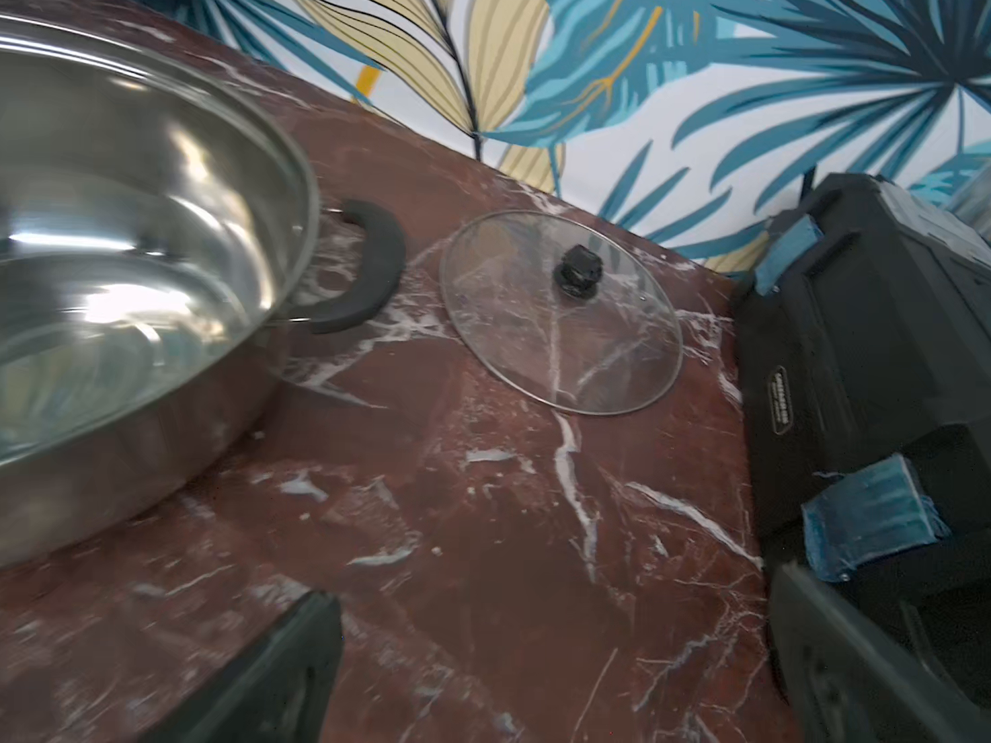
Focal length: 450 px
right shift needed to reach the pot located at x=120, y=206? No.
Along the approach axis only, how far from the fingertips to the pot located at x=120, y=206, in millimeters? 217
